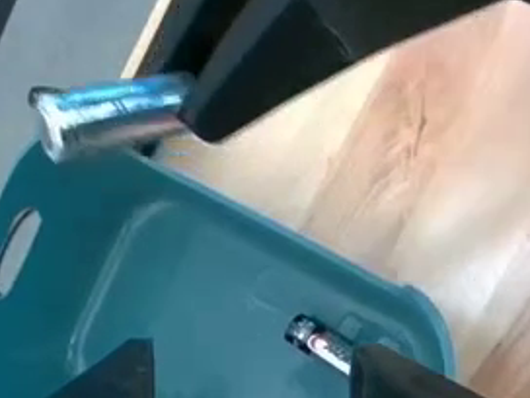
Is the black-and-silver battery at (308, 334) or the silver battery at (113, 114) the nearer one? silver battery
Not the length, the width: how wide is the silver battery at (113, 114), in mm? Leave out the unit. 14
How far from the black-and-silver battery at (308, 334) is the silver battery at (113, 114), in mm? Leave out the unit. 166
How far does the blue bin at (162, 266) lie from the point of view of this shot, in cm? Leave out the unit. 33
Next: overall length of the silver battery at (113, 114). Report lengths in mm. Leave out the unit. 29
